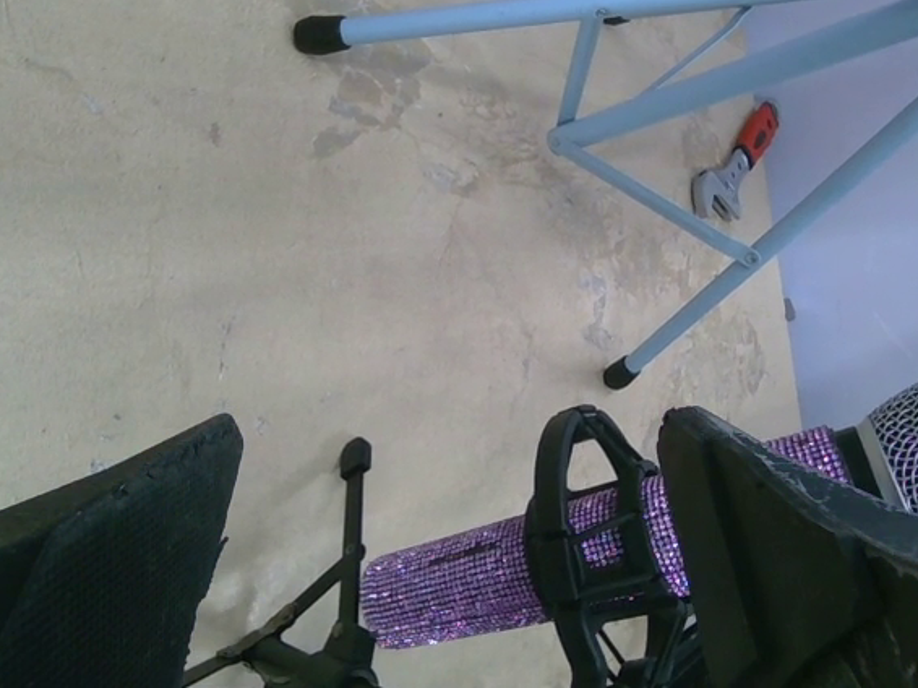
Operator check: the glittery purple microphone at [445, 589] left or right of TCP?
Left.
Estimate how much forward motion is left before the fingertips draw even with the glittery purple microphone at [445, 589]. [inches]
0.5 in.
